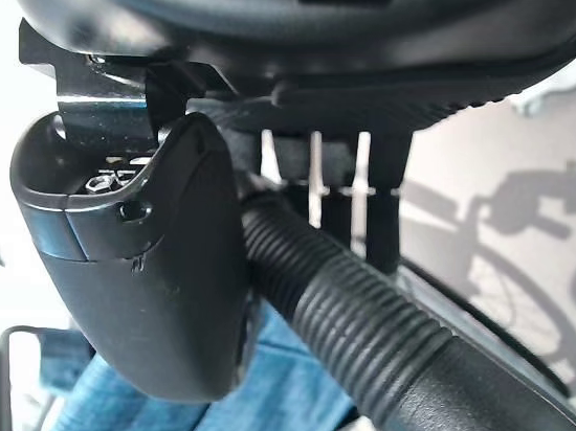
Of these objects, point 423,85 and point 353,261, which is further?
point 353,261

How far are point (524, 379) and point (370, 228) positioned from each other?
0.07 meters

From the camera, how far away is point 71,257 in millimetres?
54

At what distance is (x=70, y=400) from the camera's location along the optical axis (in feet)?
0.40

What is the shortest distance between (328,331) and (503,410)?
0.127 feet

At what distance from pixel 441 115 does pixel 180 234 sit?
0.209 feet

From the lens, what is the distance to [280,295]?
8.7 cm

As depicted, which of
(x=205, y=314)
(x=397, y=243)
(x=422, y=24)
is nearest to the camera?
(x=422, y=24)

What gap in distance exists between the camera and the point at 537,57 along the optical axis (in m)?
0.05

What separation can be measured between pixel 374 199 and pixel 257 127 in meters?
0.06

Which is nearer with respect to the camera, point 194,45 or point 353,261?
point 194,45

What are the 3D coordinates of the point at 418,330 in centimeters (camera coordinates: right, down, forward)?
(3.1, 2.7, 7.2)

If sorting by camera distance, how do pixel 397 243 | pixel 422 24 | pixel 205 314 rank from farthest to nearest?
1. pixel 397 243
2. pixel 205 314
3. pixel 422 24

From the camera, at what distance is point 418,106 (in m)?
0.07

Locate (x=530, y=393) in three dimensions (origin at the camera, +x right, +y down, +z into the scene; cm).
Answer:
(5.0, 3.7, 6.2)

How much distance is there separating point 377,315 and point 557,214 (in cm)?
63.9

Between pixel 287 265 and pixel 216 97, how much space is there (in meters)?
0.04

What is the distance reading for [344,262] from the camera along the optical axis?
87 millimetres

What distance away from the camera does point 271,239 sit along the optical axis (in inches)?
3.60

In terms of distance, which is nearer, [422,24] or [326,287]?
[422,24]

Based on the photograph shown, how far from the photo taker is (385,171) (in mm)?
124

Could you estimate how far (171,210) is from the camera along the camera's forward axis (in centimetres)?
5.5

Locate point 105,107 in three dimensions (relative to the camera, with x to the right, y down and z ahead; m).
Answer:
(-0.031, -0.018, 0.056)
